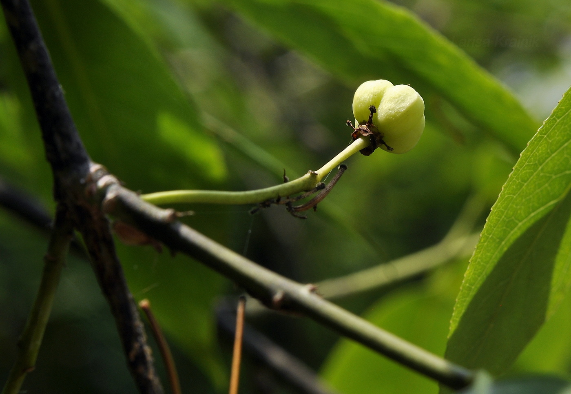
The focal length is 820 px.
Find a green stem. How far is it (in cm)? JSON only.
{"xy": [258, 192], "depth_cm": 9.8}
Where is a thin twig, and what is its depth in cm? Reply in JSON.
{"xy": [276, 286], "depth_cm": 10.8}
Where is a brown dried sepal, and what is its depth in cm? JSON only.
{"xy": [369, 134], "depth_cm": 10.3}
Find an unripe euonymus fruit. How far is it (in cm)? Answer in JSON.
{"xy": [390, 114], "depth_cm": 10.2}
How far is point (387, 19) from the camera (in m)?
0.14
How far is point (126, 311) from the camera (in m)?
0.11
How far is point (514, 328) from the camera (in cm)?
10.8
